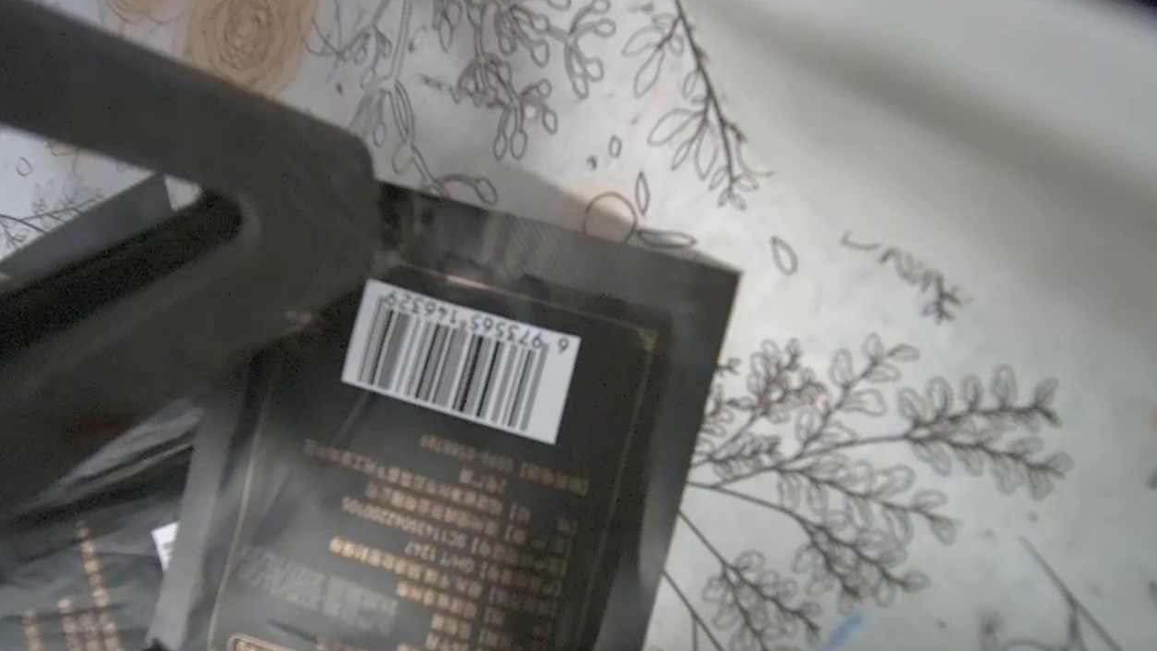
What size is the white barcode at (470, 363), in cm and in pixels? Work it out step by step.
Real size ≈ 3.5 cm
Edge pixels: (352, 330), (566, 391)
Size in pixels = √((566 - 352)² + (391 - 330)²) = 223 px
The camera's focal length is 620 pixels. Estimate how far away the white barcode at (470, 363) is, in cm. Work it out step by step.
Distance = focal length × real size / size in pixels = 620 × 3.5 / 223 = 9.7 cm
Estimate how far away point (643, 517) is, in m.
0.095
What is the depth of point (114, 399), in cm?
6.4
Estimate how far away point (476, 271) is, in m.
0.100
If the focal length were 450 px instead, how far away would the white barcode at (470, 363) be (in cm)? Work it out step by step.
Distance = focal length × real size / size in pixels = 450 × 3.5 / 223 = 7.1 cm
